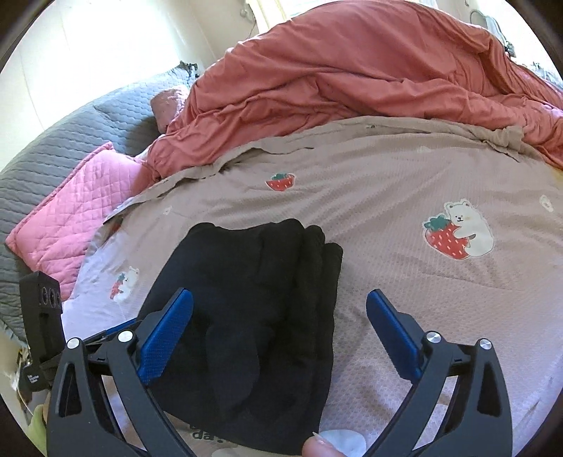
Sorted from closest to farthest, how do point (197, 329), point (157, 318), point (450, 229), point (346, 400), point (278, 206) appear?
point (157, 318), point (346, 400), point (197, 329), point (450, 229), point (278, 206)

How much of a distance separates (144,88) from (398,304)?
1.665m

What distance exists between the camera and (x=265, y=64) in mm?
417

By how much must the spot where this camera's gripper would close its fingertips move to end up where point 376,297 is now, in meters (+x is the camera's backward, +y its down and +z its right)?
(0.033, -0.003, 0.047)

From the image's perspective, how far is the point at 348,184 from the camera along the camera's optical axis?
1.049 ft

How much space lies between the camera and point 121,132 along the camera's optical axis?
84.9cm

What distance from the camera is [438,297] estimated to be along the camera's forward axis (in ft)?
0.513

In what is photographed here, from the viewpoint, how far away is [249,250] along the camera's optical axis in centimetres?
22.6

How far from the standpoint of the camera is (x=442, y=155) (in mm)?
289

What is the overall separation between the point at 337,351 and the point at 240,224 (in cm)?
24.9

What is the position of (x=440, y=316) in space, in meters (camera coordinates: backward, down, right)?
(-0.143, 0.077, 0.144)

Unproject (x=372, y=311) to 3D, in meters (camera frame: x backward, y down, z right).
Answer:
(-0.100, 0.042, 0.048)

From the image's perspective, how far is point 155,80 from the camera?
108.8 cm

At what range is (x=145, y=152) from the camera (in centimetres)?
81.9

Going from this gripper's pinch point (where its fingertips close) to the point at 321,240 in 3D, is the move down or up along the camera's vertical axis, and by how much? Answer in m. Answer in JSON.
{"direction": "up", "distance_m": 0.027}

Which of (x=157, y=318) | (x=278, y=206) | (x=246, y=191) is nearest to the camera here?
(x=157, y=318)

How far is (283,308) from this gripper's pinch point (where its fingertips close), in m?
0.047

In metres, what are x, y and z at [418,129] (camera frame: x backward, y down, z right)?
(-0.330, -0.204, 0.276)

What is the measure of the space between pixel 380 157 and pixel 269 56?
37.2cm

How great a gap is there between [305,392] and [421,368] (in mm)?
98

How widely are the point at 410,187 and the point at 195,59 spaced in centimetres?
266.6

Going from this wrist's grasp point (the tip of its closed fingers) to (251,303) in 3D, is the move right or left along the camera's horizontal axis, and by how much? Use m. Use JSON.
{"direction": "left", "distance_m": 0.025}

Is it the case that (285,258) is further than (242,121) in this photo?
No

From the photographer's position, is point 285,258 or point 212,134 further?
point 212,134

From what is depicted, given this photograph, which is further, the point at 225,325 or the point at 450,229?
the point at 450,229

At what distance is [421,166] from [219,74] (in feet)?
1.845

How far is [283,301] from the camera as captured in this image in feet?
0.563
